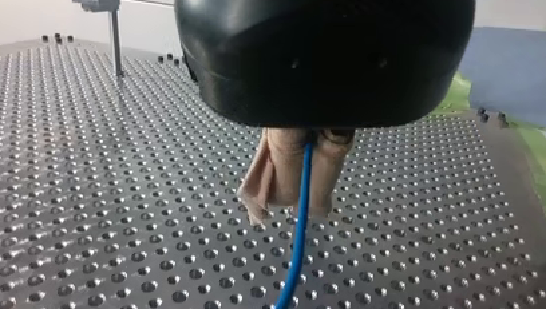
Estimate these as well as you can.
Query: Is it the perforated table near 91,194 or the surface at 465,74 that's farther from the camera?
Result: The surface at 465,74.
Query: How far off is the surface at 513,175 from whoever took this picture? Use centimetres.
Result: 44.7 cm.
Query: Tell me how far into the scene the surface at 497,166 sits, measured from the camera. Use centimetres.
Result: 46.4 cm.
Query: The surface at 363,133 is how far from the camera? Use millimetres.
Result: 512 mm.
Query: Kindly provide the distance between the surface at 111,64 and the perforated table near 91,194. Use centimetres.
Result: 39.4 cm.
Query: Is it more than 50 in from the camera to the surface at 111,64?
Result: No.
